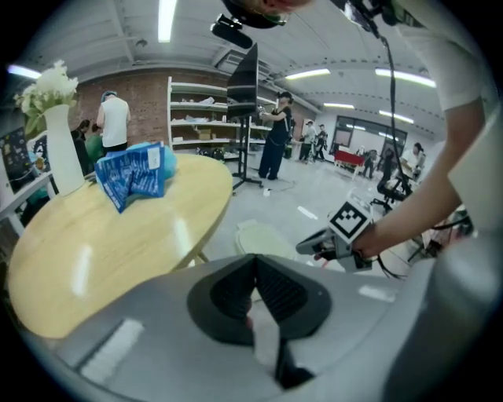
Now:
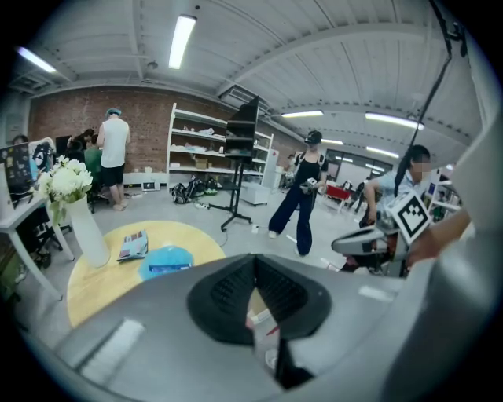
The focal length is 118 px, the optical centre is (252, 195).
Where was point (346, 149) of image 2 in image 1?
[358, 115]
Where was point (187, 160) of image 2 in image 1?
[190, 133]
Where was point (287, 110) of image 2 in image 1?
[290, 72]
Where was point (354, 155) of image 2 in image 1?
[367, 122]
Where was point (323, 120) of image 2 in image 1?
[330, 81]
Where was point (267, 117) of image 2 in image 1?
[270, 82]
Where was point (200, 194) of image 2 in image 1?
hidden
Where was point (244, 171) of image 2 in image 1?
[251, 139]
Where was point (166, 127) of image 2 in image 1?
[164, 104]
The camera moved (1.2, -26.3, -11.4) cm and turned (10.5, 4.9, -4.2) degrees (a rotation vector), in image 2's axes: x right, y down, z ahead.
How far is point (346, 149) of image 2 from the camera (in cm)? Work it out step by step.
Same point in image 1: (358, 115)
Lens distortion: too large to triangulate
Estimated depth: about 482.9 cm
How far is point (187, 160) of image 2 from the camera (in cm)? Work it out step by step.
Same point in image 1: (190, 133)
Lens distortion: too large to triangulate
Estimated depth: about 287.3 cm
